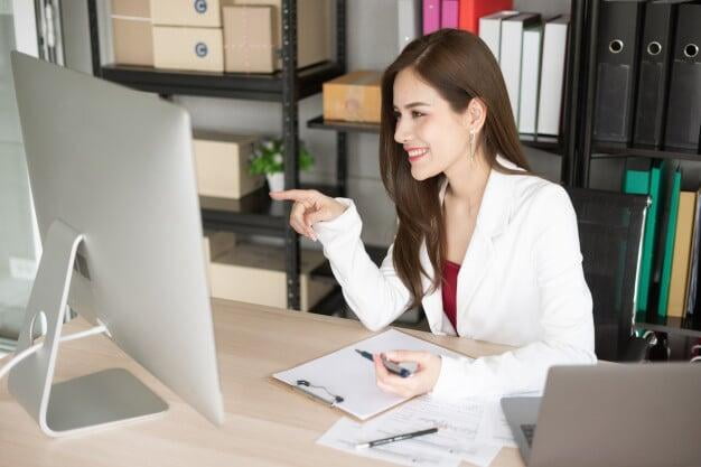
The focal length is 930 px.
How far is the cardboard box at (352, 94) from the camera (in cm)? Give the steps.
Opposite edges: (322, 97), (381, 97)
Actual span ≈ 16.8 cm
Span in pixels = 381 − 322 = 59 px
Distance = focal length × actual span / span in pixels = 930 × 16.8 / 59 = 264.8 cm
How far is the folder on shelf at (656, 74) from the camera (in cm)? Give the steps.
Opposite edges: (660, 0), (646, 147)
Actual span ≈ 35.9 cm
Span in pixels = √((660 − 646)² + (147 − 0)²) = 148 px
Distance = focal length × actual span / span in pixels = 930 × 35.9 / 148 = 225.6 cm
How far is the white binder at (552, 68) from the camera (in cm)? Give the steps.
Opposite edges: (556, 18), (548, 136)
Actual span ≈ 30.5 cm
Span in pixels = √((556 − 548)² + (136 − 18)²) = 118 px
Distance = focal length × actual span / span in pixels = 930 × 30.5 / 118 = 240.4 cm
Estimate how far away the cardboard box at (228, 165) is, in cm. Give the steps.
Opposite edges: (196, 178), (264, 179)
Actual span ≈ 21.7 cm
Span in pixels = √((264 − 196)² + (179 − 178)²) = 68 px
Distance = focal length × actual span / span in pixels = 930 × 21.7 / 68 = 296.8 cm
